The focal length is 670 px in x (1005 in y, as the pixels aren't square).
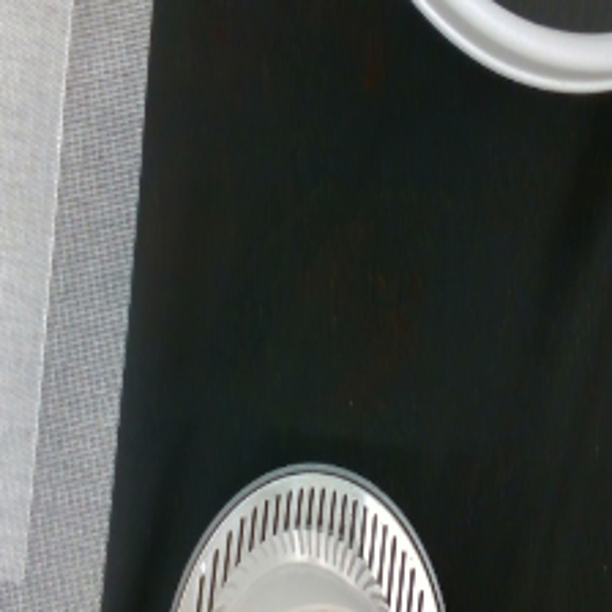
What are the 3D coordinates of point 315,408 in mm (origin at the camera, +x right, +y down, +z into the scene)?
(0, 38, 373)

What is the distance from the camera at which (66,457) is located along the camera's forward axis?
361 mm

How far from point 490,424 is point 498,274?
0.057 m

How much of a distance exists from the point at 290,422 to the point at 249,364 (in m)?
0.031

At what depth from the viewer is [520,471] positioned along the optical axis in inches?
15.16

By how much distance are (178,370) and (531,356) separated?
0.654ft

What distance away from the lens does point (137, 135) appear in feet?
1.205

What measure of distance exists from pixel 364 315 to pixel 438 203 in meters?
0.060

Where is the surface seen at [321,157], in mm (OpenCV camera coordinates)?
(3, -56, 376)

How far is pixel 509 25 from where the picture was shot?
1.217 feet

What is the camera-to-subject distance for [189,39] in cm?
37.0

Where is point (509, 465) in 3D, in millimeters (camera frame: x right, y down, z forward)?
(110, 60, 384)

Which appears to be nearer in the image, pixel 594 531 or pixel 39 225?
pixel 39 225

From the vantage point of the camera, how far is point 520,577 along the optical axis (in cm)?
38.4

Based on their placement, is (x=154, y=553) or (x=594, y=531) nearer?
(x=154, y=553)

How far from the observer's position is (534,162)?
388mm

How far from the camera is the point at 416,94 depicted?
38.1cm

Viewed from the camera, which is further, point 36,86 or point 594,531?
point 594,531

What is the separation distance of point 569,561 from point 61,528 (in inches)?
11.10

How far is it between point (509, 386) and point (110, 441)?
0.223 metres

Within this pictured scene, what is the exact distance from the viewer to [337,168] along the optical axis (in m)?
0.377
